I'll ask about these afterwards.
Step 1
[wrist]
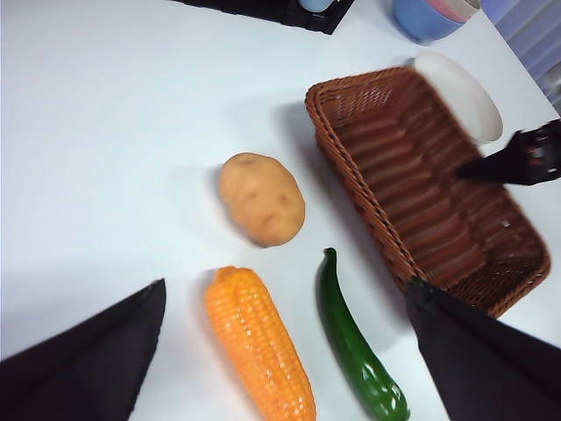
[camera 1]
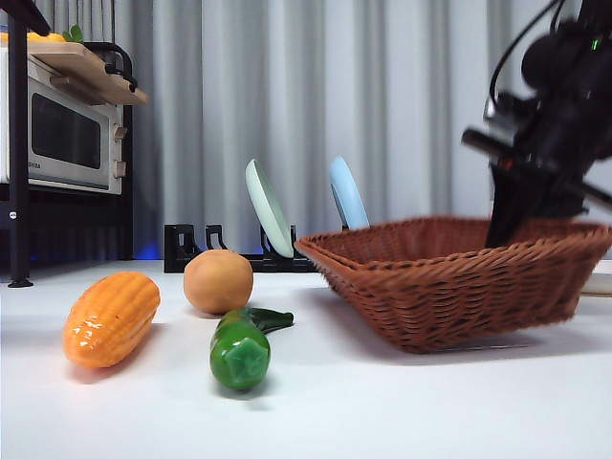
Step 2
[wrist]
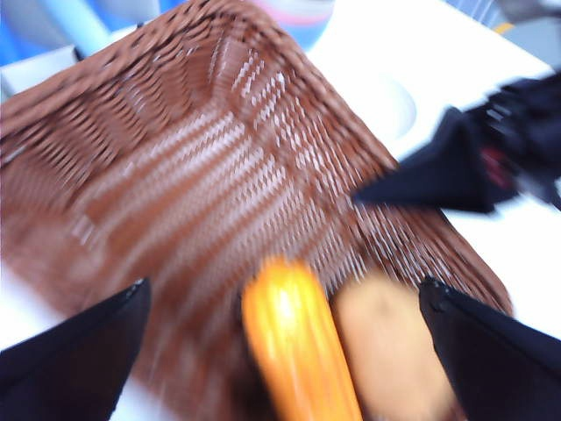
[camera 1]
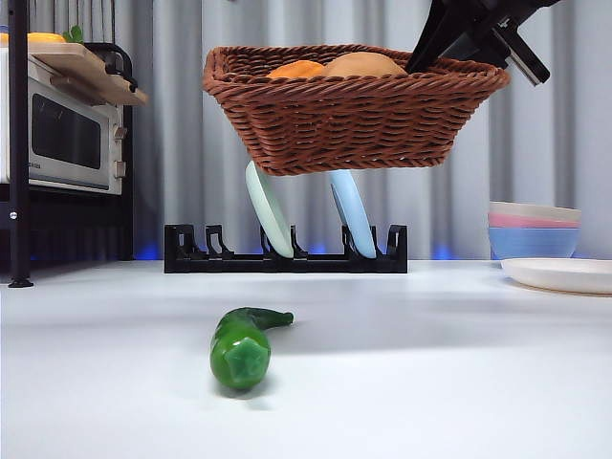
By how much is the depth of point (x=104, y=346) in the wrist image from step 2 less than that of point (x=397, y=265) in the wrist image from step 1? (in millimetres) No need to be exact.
277
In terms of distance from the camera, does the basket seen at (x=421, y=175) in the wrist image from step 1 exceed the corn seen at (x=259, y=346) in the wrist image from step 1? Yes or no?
yes
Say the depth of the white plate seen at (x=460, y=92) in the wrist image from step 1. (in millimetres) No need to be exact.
749
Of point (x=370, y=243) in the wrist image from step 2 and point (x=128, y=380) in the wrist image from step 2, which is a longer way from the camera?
point (x=370, y=243) in the wrist image from step 2
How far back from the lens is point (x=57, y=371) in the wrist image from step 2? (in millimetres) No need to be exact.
69
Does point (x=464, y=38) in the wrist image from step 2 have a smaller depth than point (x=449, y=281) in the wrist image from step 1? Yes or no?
no
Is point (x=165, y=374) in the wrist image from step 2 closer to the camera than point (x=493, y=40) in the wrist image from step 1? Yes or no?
yes
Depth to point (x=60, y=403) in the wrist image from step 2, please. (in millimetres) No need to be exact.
69
